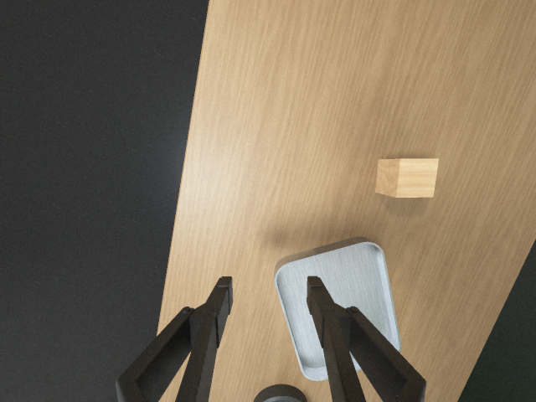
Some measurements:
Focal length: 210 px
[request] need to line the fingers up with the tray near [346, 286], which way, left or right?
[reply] right
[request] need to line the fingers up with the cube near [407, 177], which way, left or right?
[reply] right
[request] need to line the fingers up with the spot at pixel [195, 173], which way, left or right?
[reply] left
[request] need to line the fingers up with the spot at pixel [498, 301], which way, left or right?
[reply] right
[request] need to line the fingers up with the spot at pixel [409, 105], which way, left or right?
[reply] right
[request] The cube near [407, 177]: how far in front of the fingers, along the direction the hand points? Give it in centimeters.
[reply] 7.3 cm
